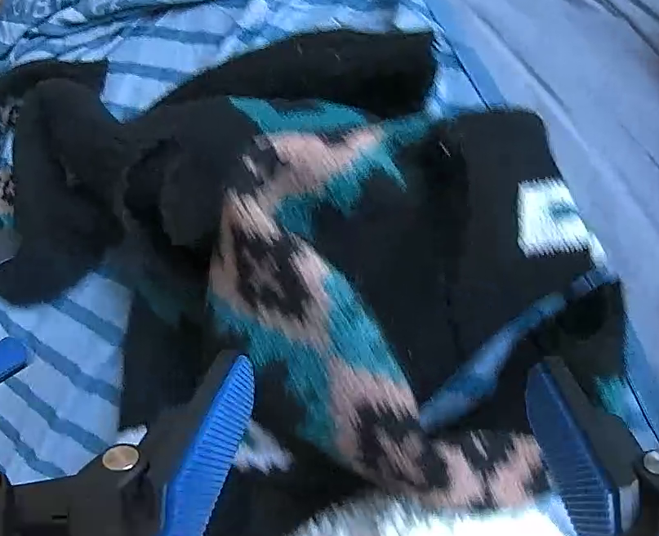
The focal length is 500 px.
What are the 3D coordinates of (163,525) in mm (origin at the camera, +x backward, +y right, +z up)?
(-72, -28, -42)

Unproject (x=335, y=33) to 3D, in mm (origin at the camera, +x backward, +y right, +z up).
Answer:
(-312, 2, 156)

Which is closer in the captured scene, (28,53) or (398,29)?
(398,29)

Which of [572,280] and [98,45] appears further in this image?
[98,45]

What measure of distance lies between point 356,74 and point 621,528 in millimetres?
288

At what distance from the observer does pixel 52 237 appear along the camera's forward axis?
0.355 meters

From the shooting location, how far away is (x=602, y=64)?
0.267 m

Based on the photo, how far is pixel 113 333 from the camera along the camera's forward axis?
0.340 meters

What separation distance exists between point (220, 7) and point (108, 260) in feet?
0.767

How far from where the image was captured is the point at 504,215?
8.45 inches

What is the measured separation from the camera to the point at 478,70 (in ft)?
0.952

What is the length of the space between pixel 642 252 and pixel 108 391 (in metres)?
0.351

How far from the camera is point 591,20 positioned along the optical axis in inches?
10.94

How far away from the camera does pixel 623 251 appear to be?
0.235 m

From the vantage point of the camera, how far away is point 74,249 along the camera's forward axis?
0.357 m

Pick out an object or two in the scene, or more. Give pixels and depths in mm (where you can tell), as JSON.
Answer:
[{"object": "black fleece garment", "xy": [349, 229]}, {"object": "blue striped cloth", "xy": [185, 0], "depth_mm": 402}]
